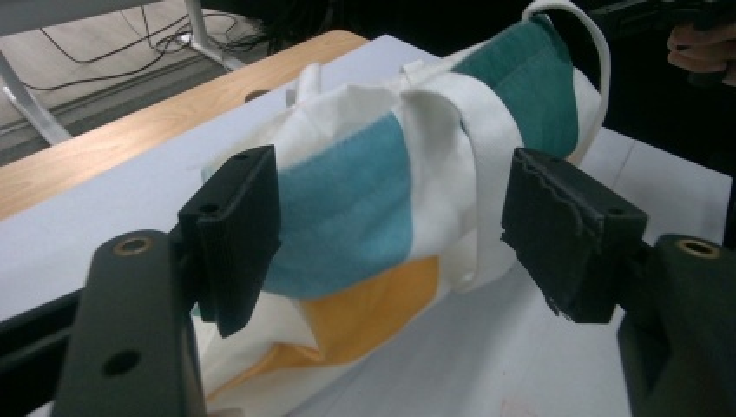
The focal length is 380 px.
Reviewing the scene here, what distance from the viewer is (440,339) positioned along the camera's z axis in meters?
0.276

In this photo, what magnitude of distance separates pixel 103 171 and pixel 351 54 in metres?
0.358

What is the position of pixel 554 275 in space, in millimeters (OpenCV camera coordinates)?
(45, 16, 91)

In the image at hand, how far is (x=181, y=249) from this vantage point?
7.9 centimetres

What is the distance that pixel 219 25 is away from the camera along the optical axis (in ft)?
6.688

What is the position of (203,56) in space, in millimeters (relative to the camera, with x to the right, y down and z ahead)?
(-788, -731, 1800)

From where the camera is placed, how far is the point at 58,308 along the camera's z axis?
0.226 ft

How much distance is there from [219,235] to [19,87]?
1799mm

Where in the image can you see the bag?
(374,200)

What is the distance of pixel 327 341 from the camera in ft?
0.589

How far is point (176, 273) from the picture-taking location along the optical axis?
2.72 inches

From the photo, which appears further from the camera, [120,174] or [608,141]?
[608,141]

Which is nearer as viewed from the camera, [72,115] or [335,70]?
[335,70]

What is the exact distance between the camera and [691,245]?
72 mm

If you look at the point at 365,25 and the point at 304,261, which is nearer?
the point at 304,261

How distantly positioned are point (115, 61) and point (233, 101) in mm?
1636

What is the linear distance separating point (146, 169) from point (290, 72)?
0.267 m

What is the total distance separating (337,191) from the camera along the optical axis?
0.476 feet
